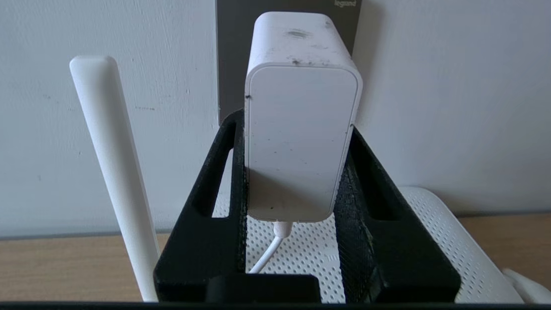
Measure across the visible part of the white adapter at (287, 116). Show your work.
Real size ≈ 3.0 cm
Opposite edges: (245, 114), (354, 120)
Apparent size = √((354 - 245)² + (120 - 114)²) = 109 px
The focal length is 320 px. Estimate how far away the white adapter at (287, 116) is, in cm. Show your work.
Distance = focal length × real size / apparent size = 320 × 3.0 / 109 = 8.8 cm
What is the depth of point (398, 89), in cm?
24.2
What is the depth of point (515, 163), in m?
0.297
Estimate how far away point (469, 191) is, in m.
0.306
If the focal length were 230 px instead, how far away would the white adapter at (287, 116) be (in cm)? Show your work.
Distance = focal length × real size / apparent size = 230 × 3.0 / 109 = 6.3 cm
